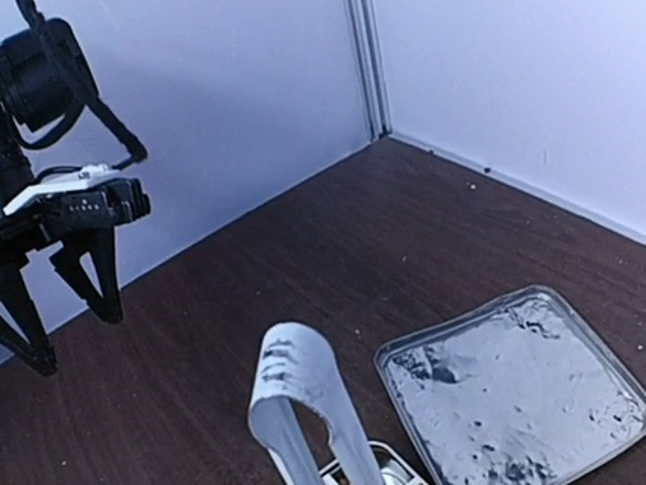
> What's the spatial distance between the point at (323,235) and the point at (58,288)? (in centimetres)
approximately 34.5 cm
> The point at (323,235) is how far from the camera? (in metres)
approximately 0.619 m
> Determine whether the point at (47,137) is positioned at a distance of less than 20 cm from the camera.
no
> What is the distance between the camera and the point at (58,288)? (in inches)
approximately 23.4 in
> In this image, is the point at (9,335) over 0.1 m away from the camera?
yes
